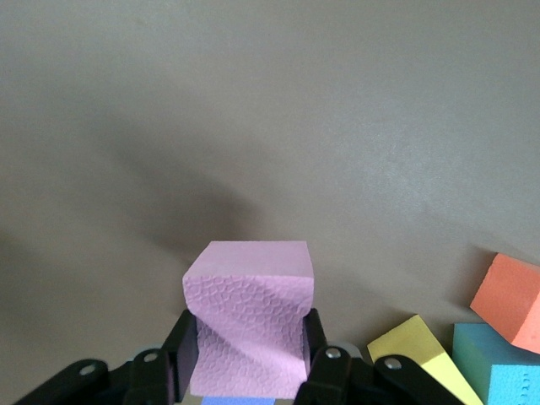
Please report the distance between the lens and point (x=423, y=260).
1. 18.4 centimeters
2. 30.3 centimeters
2. 30.3 centimeters
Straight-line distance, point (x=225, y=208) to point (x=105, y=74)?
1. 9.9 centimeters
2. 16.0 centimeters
2. 16.0 centimeters
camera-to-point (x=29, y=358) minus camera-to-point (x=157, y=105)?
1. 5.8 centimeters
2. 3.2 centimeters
1. 5.8 centimeters
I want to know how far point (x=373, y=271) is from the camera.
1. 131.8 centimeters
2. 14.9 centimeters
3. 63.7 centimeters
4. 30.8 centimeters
4. 30.8 centimeters
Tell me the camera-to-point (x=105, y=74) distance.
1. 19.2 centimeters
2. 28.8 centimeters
2. 28.8 centimeters
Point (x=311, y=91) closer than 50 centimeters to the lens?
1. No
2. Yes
2. Yes
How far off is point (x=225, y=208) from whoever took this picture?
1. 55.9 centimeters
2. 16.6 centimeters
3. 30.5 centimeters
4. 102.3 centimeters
3. 30.5 centimeters
